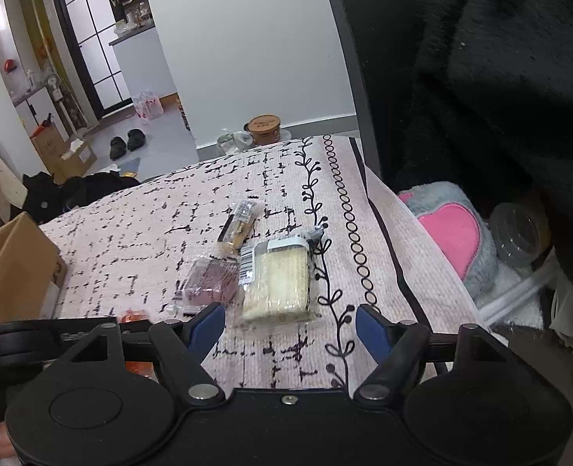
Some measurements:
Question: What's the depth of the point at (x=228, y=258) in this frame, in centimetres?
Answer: 23.6 cm

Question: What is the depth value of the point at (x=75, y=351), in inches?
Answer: 2.5 in

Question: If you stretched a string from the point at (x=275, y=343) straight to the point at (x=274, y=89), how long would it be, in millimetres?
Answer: 1175 mm

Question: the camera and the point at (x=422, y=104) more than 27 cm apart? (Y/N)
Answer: N

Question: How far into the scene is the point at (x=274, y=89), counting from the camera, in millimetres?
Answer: 1142 mm

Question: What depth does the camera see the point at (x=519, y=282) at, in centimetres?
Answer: 17.1 cm

